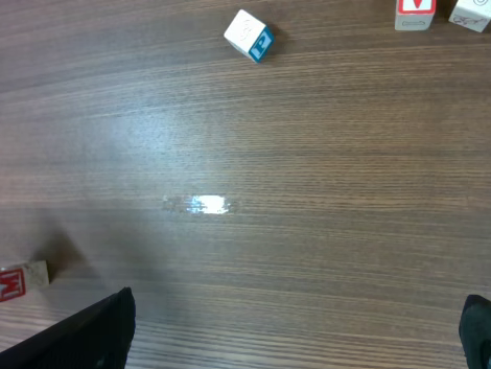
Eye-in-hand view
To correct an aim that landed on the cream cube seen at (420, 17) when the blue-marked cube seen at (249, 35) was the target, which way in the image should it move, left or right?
left
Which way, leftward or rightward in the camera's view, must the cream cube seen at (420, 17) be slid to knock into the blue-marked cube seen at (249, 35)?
leftward
